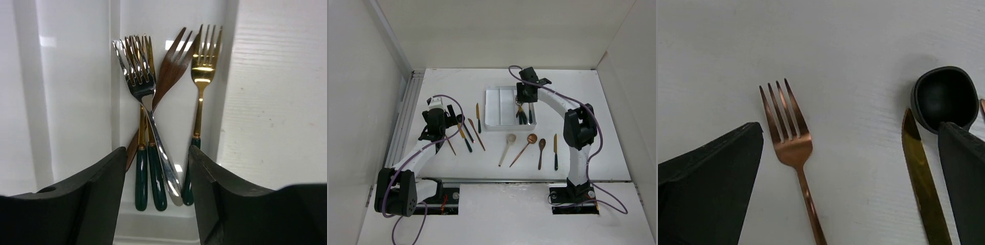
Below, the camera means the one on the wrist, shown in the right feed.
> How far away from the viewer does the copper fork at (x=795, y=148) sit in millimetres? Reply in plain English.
Looks like 236 mm.
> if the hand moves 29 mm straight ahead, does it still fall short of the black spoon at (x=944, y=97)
yes
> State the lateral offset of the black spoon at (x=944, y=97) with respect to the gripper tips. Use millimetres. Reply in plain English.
Something like 67 mm to the right.
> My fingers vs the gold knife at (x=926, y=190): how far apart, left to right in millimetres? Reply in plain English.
Something like 54 mm to the right.
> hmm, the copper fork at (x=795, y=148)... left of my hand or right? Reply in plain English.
For the copper fork at (x=795, y=148), it's left.
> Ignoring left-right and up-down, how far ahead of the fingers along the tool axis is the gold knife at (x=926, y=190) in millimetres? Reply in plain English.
Approx. 14 mm.
